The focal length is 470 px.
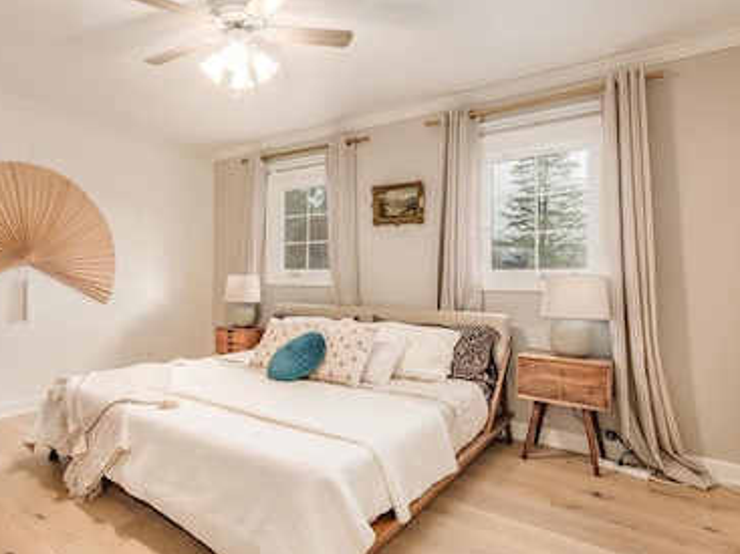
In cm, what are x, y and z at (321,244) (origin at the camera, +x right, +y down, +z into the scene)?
(-50, -29, 432)

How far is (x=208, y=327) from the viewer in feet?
16.1

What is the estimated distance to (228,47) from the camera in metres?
2.13

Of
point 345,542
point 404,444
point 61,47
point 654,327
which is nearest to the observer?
point 345,542

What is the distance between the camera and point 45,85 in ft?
9.63

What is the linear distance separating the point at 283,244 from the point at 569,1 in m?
2.87

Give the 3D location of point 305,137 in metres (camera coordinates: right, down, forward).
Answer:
(-0.64, -1.26, 4.28)

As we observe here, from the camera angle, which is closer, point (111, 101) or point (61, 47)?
point (61, 47)

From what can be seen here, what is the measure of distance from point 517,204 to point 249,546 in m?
2.77

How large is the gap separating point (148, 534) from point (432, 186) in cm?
292

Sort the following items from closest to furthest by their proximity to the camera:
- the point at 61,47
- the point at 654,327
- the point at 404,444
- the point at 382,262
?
the point at 404,444
the point at 61,47
the point at 654,327
the point at 382,262

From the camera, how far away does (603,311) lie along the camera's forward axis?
287 centimetres

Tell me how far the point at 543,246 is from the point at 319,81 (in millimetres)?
1858

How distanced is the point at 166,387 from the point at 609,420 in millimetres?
2629

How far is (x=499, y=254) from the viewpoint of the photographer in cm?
356

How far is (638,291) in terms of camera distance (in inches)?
120

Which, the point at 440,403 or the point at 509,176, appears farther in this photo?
the point at 509,176

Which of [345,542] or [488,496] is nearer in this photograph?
[345,542]

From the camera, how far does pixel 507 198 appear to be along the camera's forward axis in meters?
3.54

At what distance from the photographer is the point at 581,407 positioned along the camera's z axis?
294cm

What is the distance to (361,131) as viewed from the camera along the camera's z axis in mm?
4005

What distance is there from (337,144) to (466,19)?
1647mm

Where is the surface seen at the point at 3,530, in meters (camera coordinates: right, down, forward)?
(-1.57, 1.09, 1.73)
